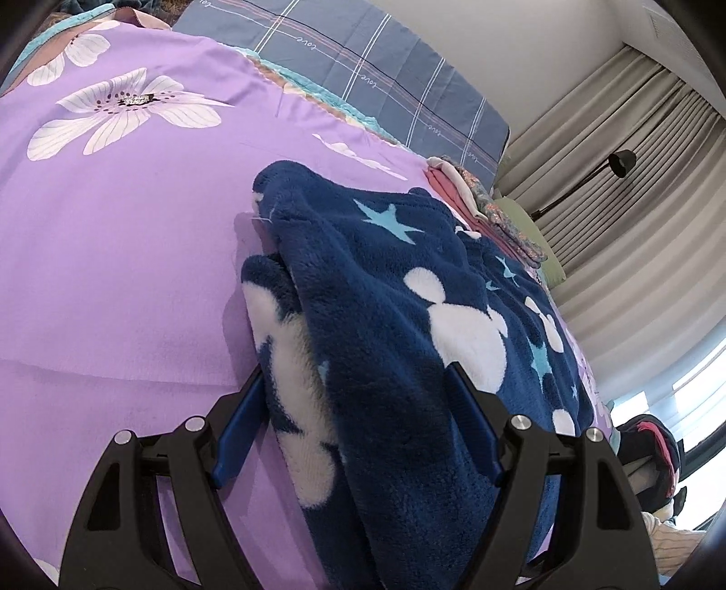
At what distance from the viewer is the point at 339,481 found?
0.082 metres

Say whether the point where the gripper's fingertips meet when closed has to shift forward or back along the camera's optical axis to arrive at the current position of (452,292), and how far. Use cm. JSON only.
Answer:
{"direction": "forward", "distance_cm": 2.7}

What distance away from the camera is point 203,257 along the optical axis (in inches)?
4.85

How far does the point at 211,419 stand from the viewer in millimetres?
73

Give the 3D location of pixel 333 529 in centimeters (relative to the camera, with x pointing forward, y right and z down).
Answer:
(7.5, -0.9, 8.4)

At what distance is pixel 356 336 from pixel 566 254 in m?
1.492

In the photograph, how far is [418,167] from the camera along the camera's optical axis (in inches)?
25.50

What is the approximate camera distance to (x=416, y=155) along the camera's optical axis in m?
0.723

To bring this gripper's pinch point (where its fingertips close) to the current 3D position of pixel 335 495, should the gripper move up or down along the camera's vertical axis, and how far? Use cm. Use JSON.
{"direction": "down", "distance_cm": 3.5}

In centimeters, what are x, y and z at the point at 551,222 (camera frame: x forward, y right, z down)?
(120.2, 103.1, -40.1)

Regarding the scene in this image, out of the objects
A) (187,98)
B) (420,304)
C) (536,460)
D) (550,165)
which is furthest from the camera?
(550,165)

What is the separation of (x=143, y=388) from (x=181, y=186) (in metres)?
0.122

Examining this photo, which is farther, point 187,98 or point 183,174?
point 187,98

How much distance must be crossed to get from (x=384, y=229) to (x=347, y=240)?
40 mm

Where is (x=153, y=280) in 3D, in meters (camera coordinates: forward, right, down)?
(0.102, -0.094, -0.008)

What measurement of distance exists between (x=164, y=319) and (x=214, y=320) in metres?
0.023

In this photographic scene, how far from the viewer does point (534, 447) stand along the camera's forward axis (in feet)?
0.190

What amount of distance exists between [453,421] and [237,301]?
0.348 ft

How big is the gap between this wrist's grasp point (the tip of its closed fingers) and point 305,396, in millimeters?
43

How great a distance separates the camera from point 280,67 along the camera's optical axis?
0.538 meters

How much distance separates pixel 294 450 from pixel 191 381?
1.90 inches

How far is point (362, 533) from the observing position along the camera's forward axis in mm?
74

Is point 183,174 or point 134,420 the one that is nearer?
point 134,420

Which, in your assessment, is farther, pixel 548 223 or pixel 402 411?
pixel 548 223

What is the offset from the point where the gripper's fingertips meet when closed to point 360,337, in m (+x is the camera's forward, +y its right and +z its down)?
(-0.038, 0.001, -0.021)

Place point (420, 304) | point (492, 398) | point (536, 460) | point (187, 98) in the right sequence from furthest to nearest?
point (187, 98), point (420, 304), point (492, 398), point (536, 460)

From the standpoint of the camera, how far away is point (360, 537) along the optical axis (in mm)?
73
